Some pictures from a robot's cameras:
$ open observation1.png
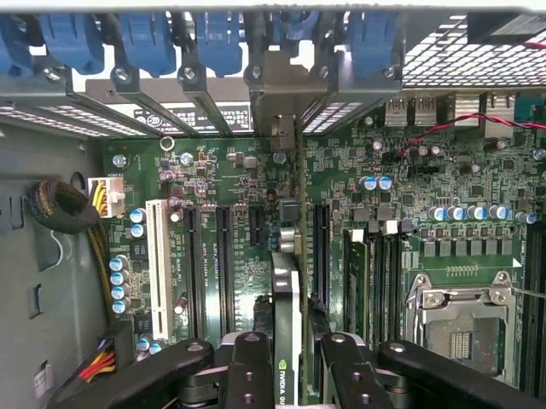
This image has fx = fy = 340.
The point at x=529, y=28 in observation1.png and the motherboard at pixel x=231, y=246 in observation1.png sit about 0.18 metres from each other.
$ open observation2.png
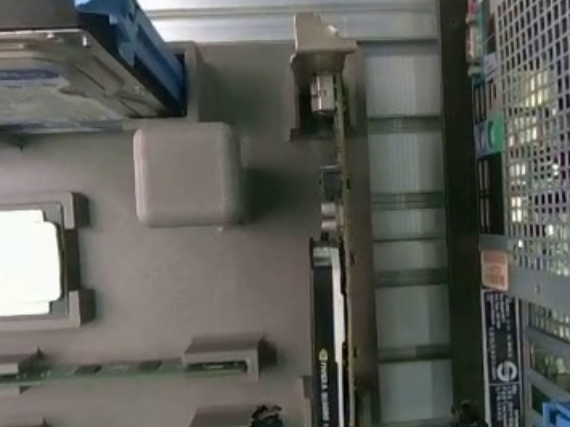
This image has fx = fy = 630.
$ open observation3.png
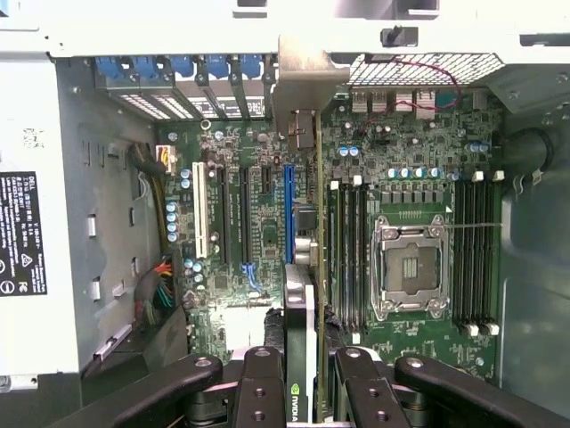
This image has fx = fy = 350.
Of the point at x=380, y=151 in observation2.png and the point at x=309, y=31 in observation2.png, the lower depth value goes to the point at x=309, y=31 in observation2.png.
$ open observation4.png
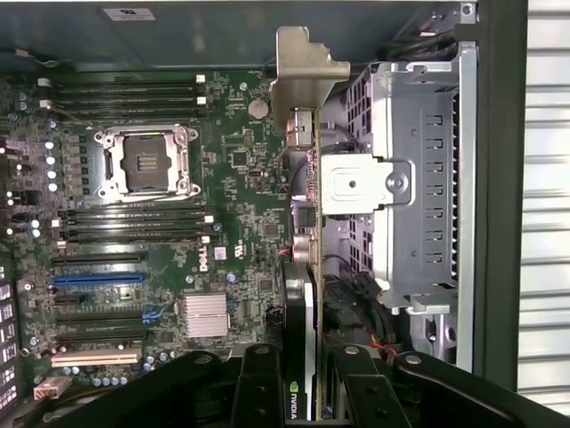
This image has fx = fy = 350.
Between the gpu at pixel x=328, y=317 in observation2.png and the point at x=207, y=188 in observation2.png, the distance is 0.09 metres.
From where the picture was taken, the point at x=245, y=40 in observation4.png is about 0.28 metres away.
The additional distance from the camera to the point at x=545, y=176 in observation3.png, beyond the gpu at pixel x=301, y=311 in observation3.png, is 0.15 metres.
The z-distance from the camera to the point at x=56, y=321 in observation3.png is 0.18 metres.
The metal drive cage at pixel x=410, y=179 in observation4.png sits 0.29 metres from the camera.
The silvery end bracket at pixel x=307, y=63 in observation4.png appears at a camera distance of 0.12 metres.
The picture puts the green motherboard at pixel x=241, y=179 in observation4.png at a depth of 0.36 metres.
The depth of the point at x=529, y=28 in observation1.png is 0.08 metres.
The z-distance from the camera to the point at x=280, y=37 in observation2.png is 0.33 metres.
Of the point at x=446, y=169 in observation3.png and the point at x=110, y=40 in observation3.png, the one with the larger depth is the point at x=446, y=169 in observation3.png.
